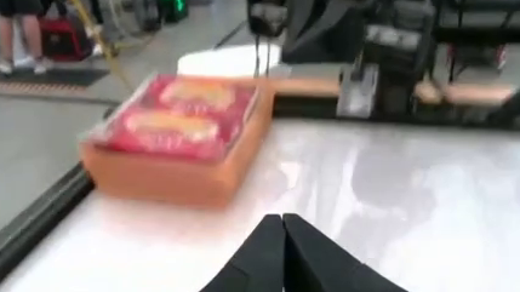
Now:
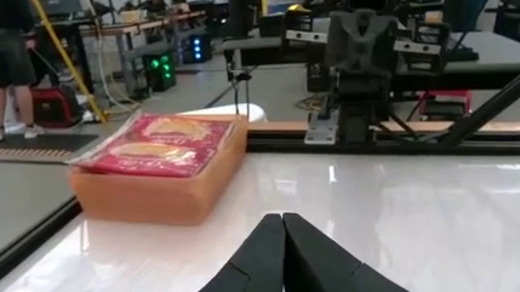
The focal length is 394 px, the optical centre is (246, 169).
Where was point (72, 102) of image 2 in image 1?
[81, 35]
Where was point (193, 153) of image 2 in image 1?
[216, 127]
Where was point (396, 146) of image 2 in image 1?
[440, 120]
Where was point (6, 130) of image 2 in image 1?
[15, 63]
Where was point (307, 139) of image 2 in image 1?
[339, 109]
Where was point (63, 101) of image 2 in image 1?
[72, 34]
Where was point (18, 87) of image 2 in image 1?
[25, 17]
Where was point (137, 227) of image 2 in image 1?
[157, 208]
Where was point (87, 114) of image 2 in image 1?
[97, 48]
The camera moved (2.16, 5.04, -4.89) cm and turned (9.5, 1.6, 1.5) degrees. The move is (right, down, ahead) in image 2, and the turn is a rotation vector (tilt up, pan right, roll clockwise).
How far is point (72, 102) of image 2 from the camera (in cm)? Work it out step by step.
Match in image 1: (81, 35)
Lens distortion: small
Corrected for the turn = (81, 35) rotated by (-9.5, -1.6, -1.5) degrees = (72, 108)
Shift in y = 108 − 102 = 6 px, too small to triangulate
Depth ≈ 388.3 cm
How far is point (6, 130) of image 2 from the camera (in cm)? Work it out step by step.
Match in image 1: (15, 63)
Lens distortion: small
Corrected for the turn = (15, 63) rotated by (-9.5, -1.6, -1.5) degrees = (5, 136)
Shift in y = 136 − 130 = 6 px, too small to triangulate
Depth ≈ 383.3 cm
